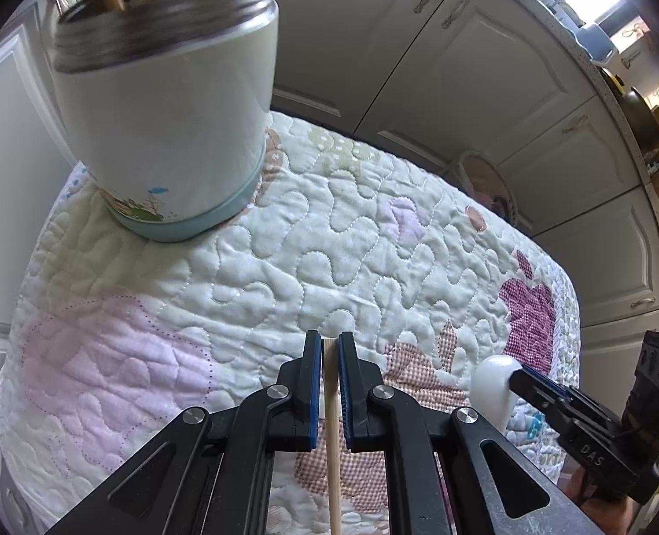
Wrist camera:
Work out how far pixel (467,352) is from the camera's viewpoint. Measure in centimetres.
From where the picture was taken, pixel (467,352) is about 17.9 centimetres away.
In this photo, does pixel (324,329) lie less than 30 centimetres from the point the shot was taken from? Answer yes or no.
Yes
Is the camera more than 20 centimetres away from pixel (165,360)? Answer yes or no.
No
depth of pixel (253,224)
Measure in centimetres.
In this image, the depth of pixel (253,224) is roughly 15.3 centimetres.
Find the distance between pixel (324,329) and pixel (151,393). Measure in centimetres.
Pixel (324,329) and pixel (151,393) are 10.4 centimetres apart.
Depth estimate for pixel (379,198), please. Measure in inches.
The camera is separated from pixel (379,198) by 7.3 inches.
